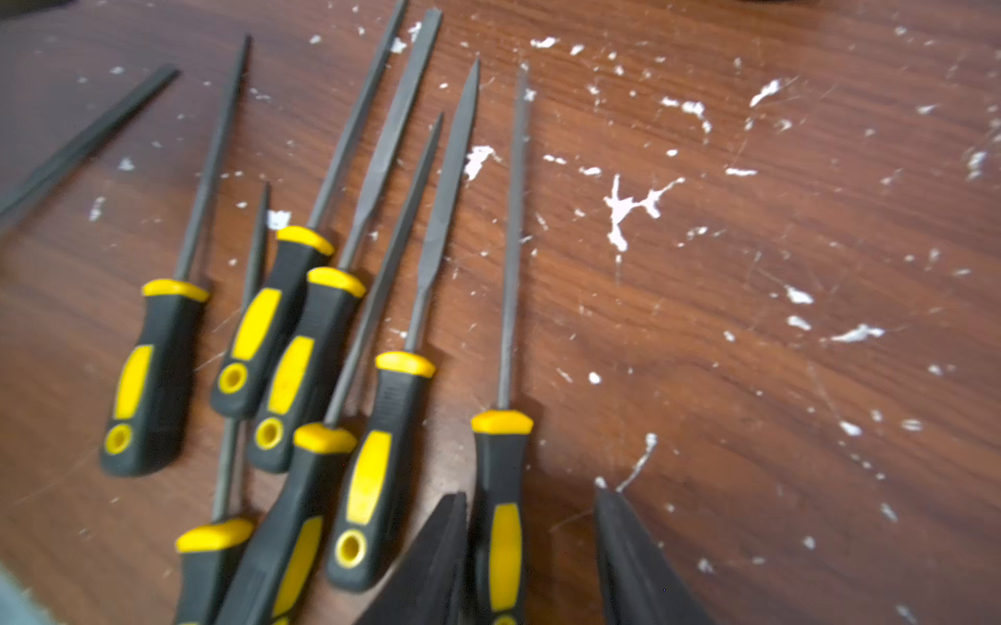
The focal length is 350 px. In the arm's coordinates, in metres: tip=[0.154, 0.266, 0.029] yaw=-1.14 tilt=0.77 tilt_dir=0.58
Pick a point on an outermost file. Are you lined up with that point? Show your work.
Outermost file: at (500, 488)
Going straight down, the gripper lands at: (510, 513)
Error right in the image ≈ -0.003 m
Error up in the image ≈ 0.006 m
Image right, in the arm's axes = (cos(yaw), sin(yaw)) = (cos(-1.14), sin(-1.14)) = (0.418, -0.909)
Image up, in the arm's axes = (-sin(yaw), cos(yaw)) = (0.909, 0.418)
Move = error right × image right + error up × image up = -0.003 × (0.418, -0.909) + 0.006 × (0.909, 0.418) = (0.004, 0.005) m
New position = tip + move = (0.154, 0.266) + (0.004, 0.005) = (0.158, 0.271) m
Distance to move = √(0.004² + 0.005²) = 0.006 m
Lined up (within 0.02 m)? 0.006 < 0.02, so yes
